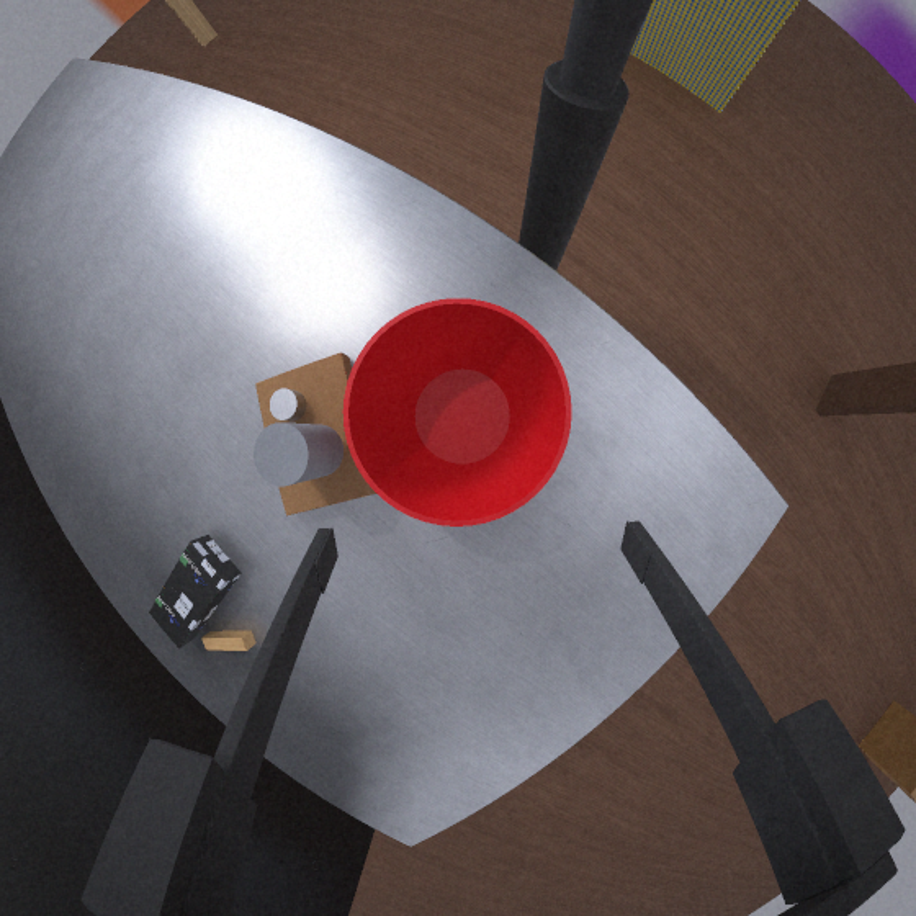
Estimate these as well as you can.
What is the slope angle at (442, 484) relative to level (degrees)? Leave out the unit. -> 60
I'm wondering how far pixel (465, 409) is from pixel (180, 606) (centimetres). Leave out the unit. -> 33.3
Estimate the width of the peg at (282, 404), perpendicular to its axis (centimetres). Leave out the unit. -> 2.5
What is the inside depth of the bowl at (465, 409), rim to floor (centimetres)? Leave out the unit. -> 7.3
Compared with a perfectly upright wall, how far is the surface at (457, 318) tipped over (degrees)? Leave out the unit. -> 13
